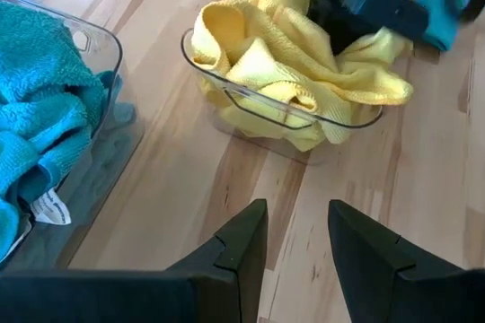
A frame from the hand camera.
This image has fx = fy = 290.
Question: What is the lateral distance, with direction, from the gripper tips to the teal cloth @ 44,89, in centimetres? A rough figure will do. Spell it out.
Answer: Sixteen centimetres to the left.

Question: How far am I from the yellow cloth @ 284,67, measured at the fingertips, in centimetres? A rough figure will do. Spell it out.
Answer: Twelve centimetres.

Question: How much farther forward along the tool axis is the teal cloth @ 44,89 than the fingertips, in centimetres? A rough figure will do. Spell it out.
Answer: Ten centimetres.

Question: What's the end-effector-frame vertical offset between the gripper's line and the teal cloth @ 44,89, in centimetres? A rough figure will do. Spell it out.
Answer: Four centimetres up.

